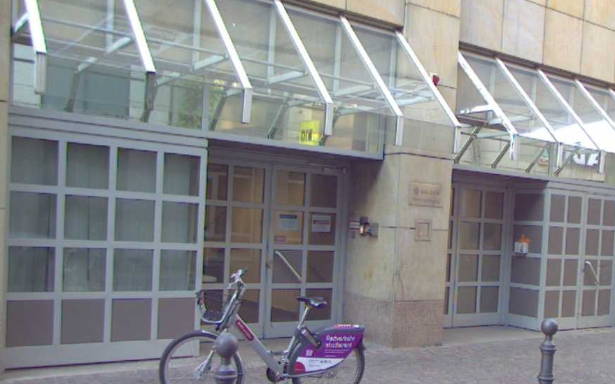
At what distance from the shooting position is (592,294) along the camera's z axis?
445 inches

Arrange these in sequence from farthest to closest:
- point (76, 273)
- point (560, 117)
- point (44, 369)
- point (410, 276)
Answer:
point (560, 117) → point (410, 276) → point (76, 273) → point (44, 369)

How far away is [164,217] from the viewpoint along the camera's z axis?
751 cm

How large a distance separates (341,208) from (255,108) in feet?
10.7

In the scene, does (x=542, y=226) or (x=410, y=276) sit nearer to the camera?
(x=410, y=276)

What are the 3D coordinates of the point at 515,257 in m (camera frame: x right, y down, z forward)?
(3.39, 1.01, 10.93)

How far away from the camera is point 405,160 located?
28.3 ft

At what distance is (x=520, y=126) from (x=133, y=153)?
5.73 meters

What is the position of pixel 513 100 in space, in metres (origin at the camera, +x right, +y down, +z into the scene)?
(3.01, -1.28, 9.94)

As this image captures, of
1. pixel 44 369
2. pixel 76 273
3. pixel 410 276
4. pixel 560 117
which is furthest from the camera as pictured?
pixel 560 117

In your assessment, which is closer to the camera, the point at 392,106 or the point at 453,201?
the point at 392,106

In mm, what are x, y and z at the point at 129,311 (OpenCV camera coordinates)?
(-1815, 1193, 7190)

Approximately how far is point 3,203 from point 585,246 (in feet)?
28.6

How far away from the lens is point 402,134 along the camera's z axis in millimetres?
8614

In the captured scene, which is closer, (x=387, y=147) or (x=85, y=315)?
(x=85, y=315)

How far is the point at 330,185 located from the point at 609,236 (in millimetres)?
5373

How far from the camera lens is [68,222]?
6990 millimetres

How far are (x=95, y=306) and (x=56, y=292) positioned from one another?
392 millimetres

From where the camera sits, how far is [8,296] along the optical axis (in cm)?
662

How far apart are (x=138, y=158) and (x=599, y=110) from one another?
742 centimetres

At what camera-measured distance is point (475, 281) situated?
35.8 feet

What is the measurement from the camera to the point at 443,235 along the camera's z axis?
10507mm

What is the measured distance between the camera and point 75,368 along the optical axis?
6.78 metres
